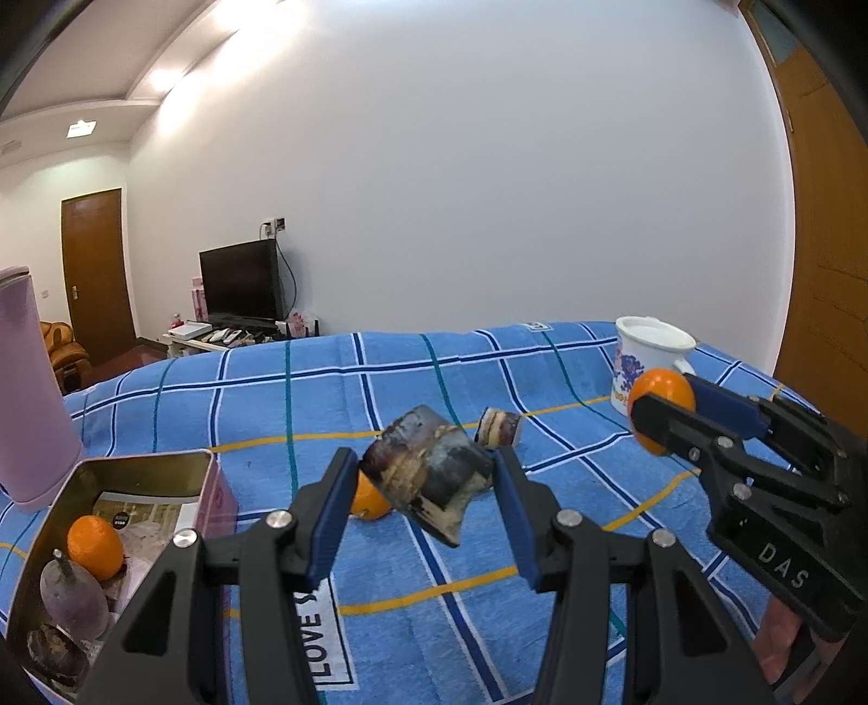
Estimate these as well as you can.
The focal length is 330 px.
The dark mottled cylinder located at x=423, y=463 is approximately 3.6 cm in width.
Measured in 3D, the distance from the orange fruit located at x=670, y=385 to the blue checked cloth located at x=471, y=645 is 15.4 cm.
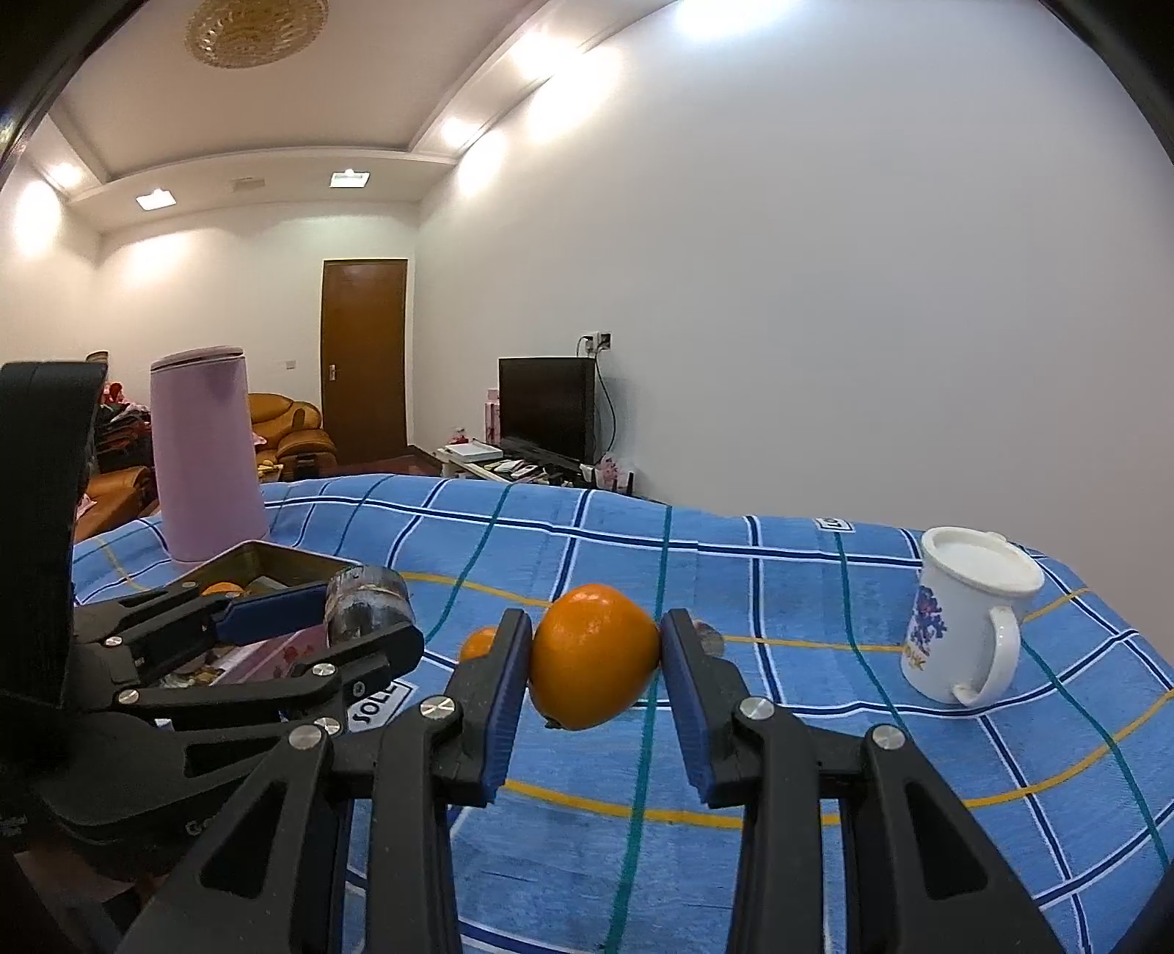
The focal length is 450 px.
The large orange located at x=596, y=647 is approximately 3.1 cm in width.
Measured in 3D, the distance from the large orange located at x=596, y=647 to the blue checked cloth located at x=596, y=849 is 11.3 cm.
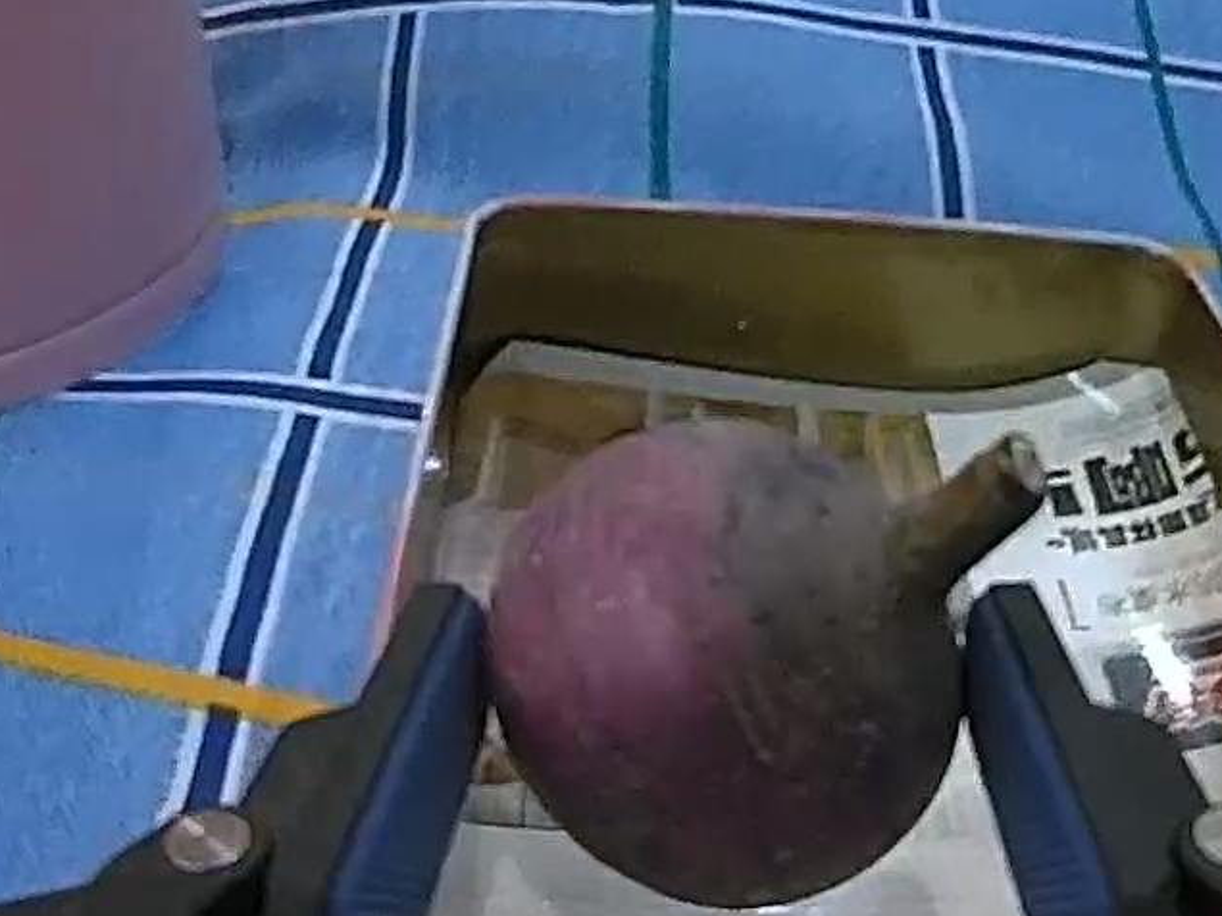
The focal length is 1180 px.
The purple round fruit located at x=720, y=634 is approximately 4.5 cm in width.
